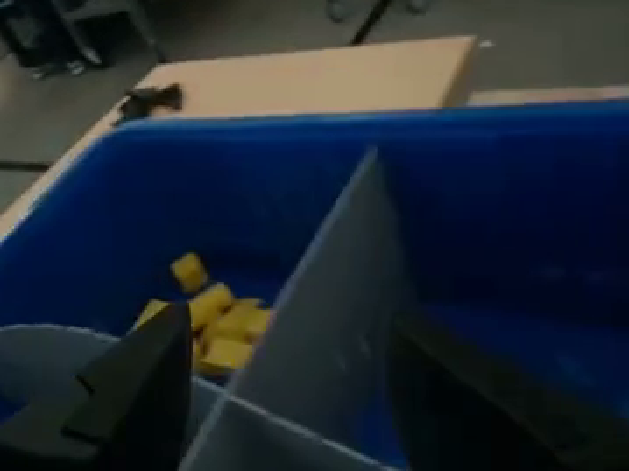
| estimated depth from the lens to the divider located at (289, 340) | 0.348 meters |
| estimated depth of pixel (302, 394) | 0.373 meters |
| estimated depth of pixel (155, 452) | 0.074 meters |
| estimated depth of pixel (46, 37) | 3.435 meters |
